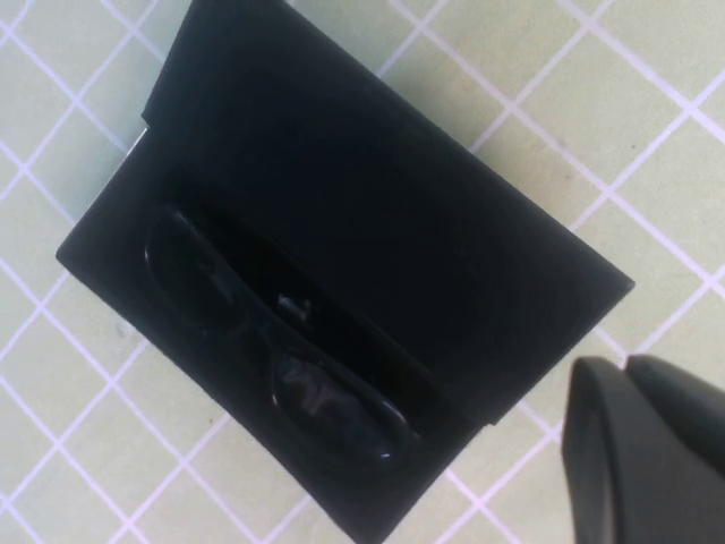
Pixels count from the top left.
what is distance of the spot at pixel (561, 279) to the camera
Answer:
21.1 cm.
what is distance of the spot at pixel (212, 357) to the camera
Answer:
25.9 cm.
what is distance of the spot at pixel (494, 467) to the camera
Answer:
28.0 cm.
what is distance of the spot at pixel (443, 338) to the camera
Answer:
22.7 cm.
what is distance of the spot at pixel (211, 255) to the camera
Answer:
25.7 cm.
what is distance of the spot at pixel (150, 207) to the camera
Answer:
26.3 cm.
